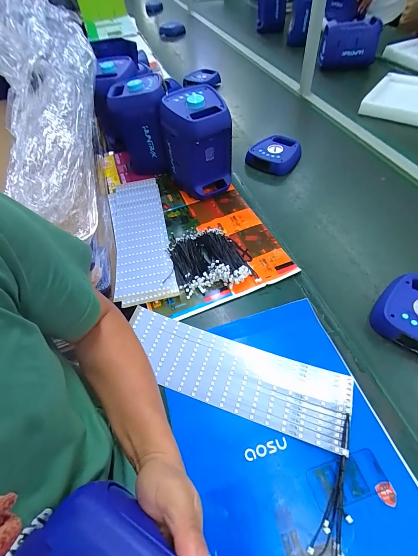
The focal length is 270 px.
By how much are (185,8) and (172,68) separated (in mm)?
319

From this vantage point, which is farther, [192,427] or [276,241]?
[276,241]

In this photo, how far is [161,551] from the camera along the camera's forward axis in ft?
0.598

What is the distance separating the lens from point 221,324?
1.902 ft

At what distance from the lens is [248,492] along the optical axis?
0.423m

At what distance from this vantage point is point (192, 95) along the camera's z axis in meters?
0.638

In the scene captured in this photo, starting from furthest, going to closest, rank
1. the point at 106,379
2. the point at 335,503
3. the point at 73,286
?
the point at 335,503 > the point at 106,379 > the point at 73,286

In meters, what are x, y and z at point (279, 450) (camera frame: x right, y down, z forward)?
(0.115, 0.285, 0.449)

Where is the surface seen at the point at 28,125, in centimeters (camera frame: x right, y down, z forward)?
(-30.3, -25.5, 45.8)

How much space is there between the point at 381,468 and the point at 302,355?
19.9 cm

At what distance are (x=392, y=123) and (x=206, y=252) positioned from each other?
32.33 inches

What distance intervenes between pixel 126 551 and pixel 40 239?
0.812 ft

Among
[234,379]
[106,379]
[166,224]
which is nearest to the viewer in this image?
[106,379]

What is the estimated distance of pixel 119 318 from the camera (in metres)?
0.359

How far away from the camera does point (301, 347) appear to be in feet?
1.758

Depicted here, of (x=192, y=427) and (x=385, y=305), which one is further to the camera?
(x=385, y=305)

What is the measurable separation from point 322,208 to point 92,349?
714 millimetres

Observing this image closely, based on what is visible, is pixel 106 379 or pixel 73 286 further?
pixel 106 379

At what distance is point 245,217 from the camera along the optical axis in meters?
0.765

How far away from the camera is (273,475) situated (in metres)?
0.432

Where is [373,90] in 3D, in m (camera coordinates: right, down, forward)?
(0.589, -0.674, 0.982)

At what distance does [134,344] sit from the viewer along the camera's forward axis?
1.134ft

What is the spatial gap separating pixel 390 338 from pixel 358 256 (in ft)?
0.717
